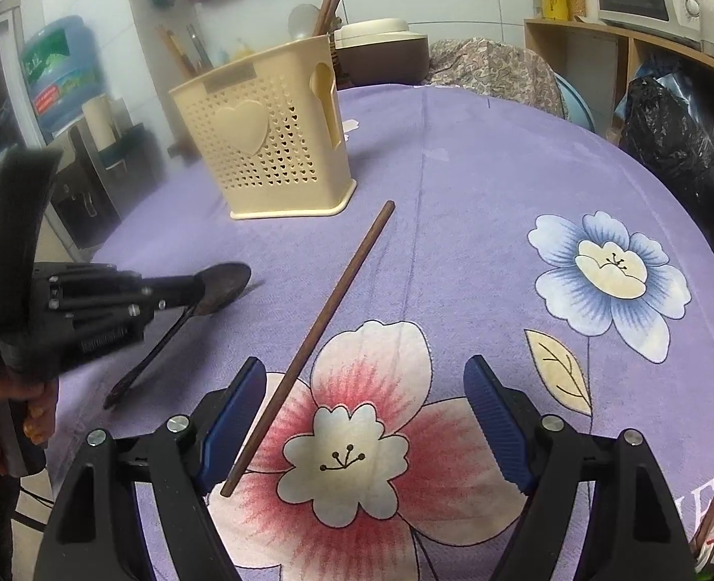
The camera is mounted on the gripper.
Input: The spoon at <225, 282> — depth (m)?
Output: It's 0.21 meters away.
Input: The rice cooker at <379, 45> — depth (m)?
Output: It's 0.55 meters away.
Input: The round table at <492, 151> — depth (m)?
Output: It's 0.30 meters away.
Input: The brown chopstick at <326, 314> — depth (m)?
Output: It's 0.20 meters away.
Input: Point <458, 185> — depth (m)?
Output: It's 0.27 meters away.
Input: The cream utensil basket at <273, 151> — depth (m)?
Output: It's 0.24 meters away.
